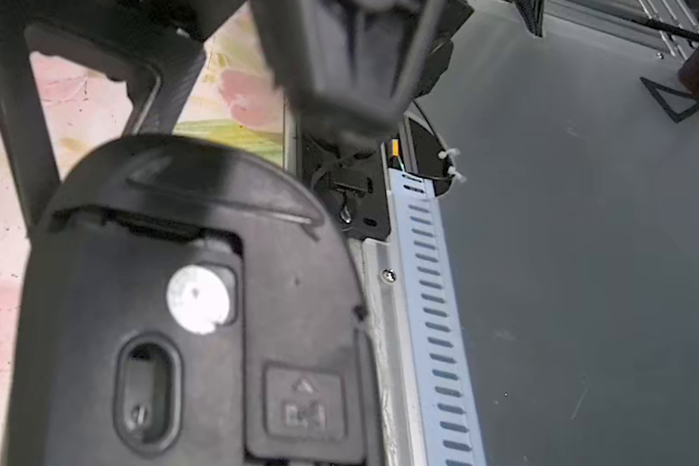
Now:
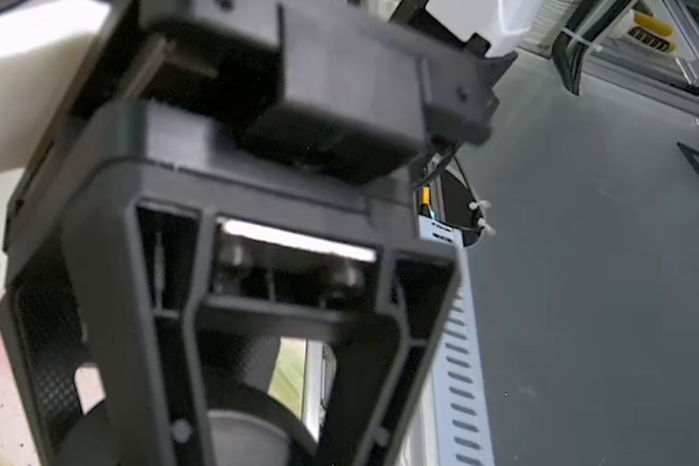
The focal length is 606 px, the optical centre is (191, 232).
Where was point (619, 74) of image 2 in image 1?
[581, 12]
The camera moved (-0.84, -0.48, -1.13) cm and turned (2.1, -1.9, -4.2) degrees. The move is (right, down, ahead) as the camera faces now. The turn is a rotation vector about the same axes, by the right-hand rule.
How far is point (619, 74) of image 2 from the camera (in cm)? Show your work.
In image 1: (581, 12)
Lens distortion: small, but non-square pixels can throw off triangulation
Depth ≈ 75.0 cm
